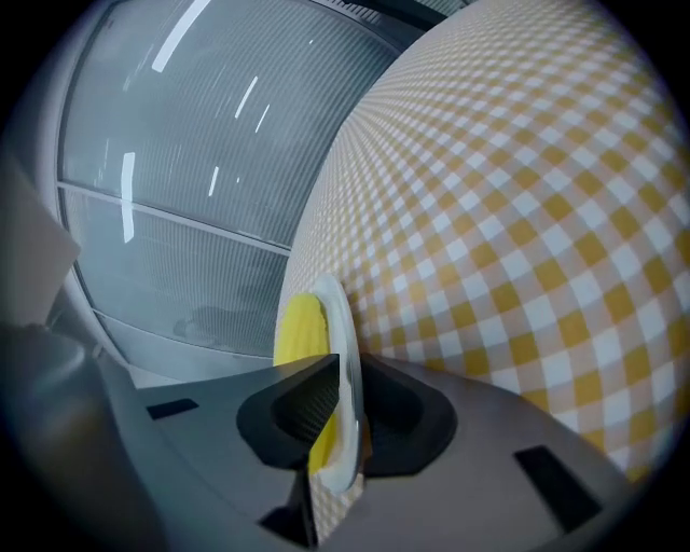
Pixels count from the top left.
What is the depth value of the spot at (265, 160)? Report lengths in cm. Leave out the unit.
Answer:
50.3
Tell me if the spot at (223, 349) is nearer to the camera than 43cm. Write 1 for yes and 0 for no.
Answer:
0
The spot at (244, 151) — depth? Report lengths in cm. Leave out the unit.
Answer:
45.9
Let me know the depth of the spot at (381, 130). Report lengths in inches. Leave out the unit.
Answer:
7.1
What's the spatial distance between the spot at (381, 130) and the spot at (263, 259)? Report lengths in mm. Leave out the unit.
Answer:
731
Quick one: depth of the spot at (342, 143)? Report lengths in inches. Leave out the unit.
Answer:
13.8
